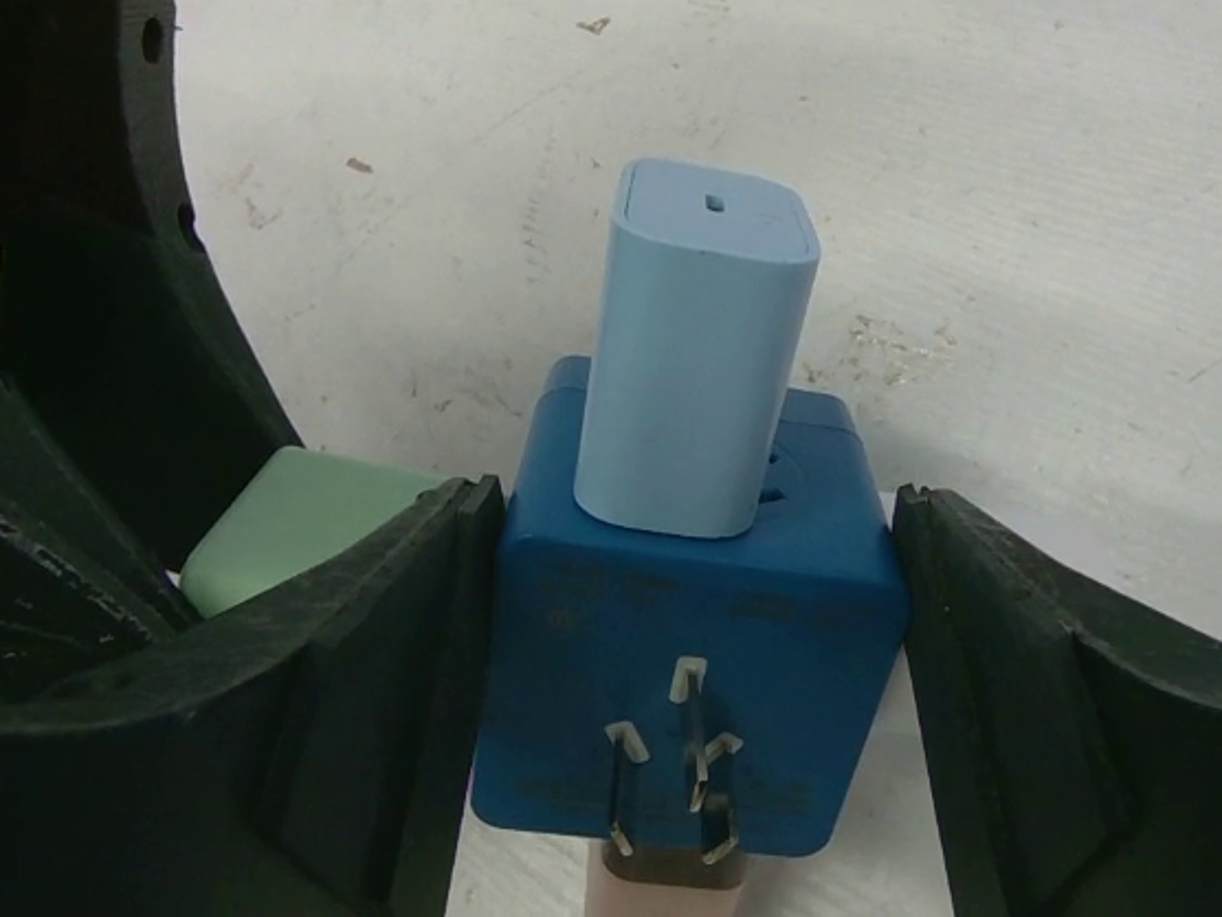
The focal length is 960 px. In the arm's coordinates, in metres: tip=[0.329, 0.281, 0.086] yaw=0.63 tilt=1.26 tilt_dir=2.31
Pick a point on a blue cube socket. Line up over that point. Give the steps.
Blue cube socket: pixel (689, 652)
Going straight down, the gripper lands at: (698, 504)
Error right in the image: about 0.001 m
Error up in the image: about -0.024 m
Image right, in the arm's axes = (cos(yaw), sin(yaw)) = (cos(0.63), sin(0.63)) = (0.808, 0.589)
Image up, in the arm's axes = (-sin(yaw), cos(yaw)) = (-0.589, 0.808)
Move = error right * image right + error up * image up = 0.001 * (0.808, 0.589) + (-0.024) * (-0.589, 0.808) = (0.015, -0.019) m
New position = tip + move = (0.329, 0.281) + (0.015, -0.019) = (0.344, 0.262) m
Length of the move = sqrt(0.015^2 + (-0.019)^2) = 0.024 m
Already lined up (within 0.02 m)? 0.024 >= 0.02, so no
